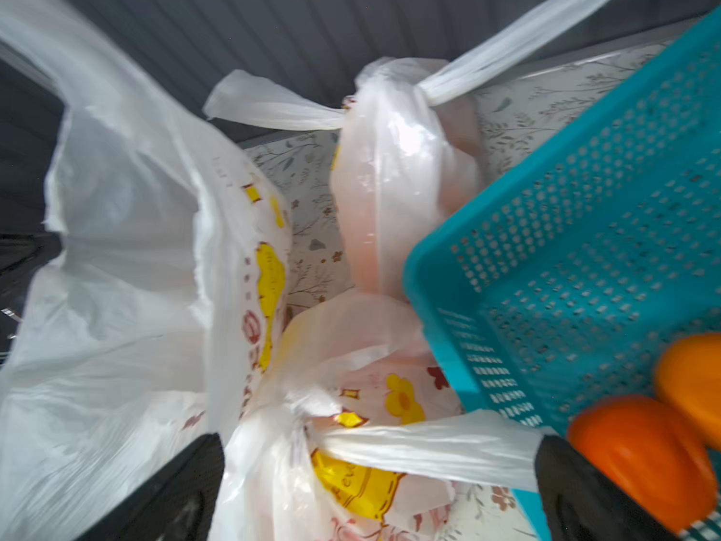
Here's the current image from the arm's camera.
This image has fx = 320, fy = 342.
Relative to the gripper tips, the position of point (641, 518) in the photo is lower.
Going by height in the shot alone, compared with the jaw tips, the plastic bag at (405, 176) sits higher.
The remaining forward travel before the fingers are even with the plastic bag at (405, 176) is 22 cm.
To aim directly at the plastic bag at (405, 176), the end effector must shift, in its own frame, up.
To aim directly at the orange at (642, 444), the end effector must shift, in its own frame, down.
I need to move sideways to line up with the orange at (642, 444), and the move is 16 cm right.
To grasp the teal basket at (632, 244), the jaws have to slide right.
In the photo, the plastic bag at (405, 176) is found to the right of the gripper.
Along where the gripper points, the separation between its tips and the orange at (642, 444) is 7 cm.
